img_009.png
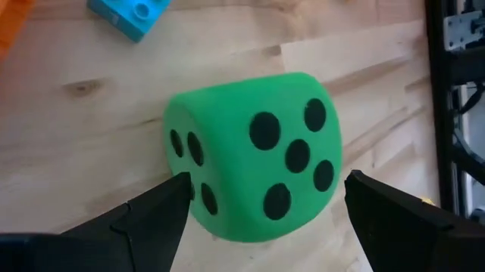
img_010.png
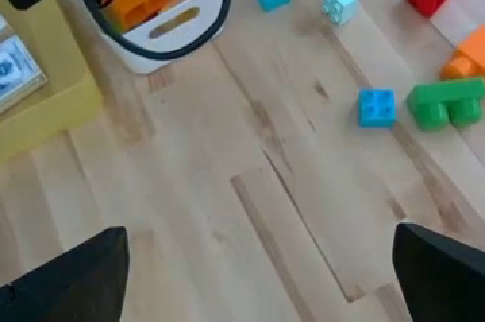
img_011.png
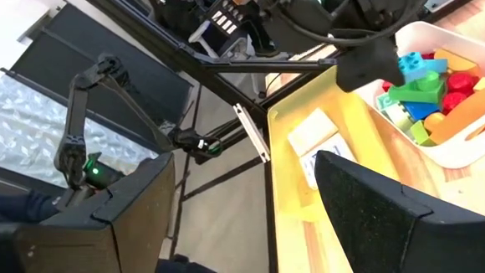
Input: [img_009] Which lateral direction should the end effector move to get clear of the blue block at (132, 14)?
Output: right
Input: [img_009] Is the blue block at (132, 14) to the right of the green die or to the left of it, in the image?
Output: left
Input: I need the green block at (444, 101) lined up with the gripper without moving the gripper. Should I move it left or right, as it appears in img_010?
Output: left
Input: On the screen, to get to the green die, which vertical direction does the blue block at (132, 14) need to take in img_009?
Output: down
